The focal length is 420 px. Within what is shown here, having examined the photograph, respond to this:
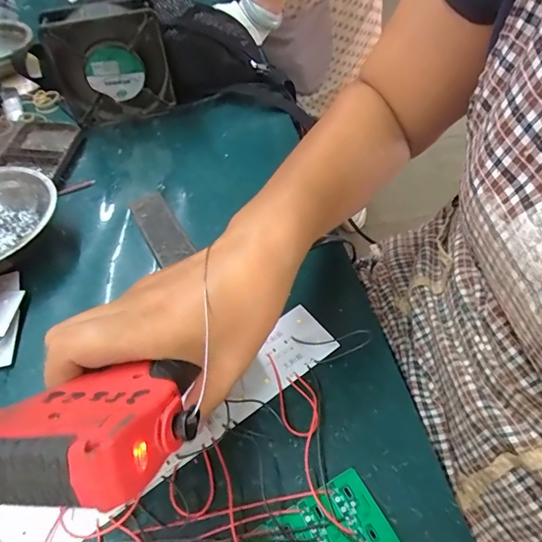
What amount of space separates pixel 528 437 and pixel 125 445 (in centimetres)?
23.7

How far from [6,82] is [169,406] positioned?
22.67 inches

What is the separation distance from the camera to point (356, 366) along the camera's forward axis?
0.989ft

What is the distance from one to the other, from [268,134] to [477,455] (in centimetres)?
38.2

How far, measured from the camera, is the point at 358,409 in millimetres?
285

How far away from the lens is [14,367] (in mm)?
306

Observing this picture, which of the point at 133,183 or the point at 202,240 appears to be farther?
the point at 133,183

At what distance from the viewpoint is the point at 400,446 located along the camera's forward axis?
0.273 meters

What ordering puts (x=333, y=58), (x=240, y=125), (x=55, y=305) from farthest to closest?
(x=333, y=58)
(x=240, y=125)
(x=55, y=305)

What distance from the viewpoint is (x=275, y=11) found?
0.611 meters

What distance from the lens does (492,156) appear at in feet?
0.695

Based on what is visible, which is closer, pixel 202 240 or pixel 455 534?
pixel 455 534

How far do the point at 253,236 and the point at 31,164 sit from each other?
0.321 meters

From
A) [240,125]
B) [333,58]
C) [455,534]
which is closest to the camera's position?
[455,534]

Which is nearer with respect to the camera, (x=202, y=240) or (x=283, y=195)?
(x=283, y=195)

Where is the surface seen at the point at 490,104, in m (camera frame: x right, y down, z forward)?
(0.121, -0.092, 0.226)

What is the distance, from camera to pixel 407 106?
0.323 metres

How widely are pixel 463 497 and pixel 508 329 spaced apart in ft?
0.429

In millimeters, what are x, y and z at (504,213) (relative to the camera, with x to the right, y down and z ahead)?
(117, -29, 208)

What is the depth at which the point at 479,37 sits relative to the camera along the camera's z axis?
0.288m

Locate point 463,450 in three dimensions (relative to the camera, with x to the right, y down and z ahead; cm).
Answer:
(13.8, 12.8, 30.6)

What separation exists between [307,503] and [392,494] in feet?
0.169

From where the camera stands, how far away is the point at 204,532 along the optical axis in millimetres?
240
